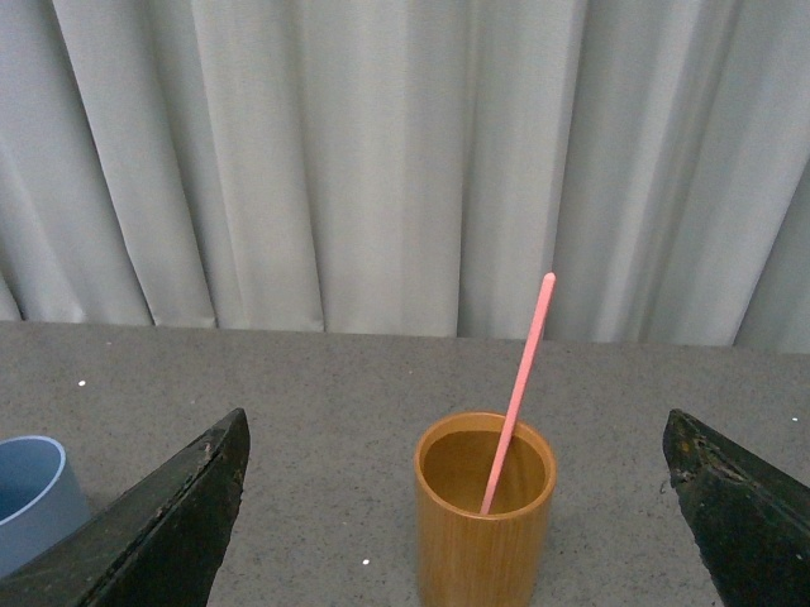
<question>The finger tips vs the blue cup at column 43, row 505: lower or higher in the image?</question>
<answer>Higher</answer>
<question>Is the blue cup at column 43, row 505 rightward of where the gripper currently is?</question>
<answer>No</answer>
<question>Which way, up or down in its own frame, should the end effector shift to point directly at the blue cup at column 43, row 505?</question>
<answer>Down</answer>
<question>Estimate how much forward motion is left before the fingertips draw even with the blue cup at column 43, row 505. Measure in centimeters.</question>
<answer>12.8 centimeters</answer>
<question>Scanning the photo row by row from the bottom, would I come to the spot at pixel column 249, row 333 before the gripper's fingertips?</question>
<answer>No</answer>
